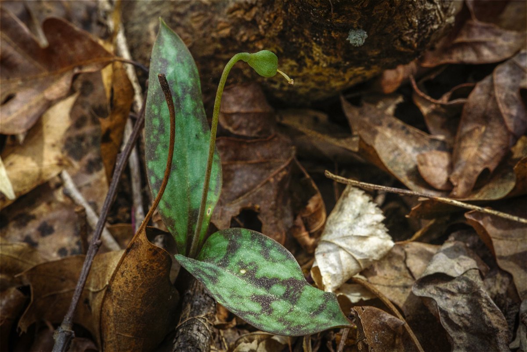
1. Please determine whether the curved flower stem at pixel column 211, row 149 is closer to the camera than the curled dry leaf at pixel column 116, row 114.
yes
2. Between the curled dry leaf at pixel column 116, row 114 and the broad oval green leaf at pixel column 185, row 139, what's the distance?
approximately 7.9 cm
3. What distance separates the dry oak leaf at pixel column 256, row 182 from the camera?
approximately 29.6 cm
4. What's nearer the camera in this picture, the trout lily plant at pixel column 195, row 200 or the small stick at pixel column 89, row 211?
the trout lily plant
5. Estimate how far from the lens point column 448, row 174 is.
approximately 30.0 cm
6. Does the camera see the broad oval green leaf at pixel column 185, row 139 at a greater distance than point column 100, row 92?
no
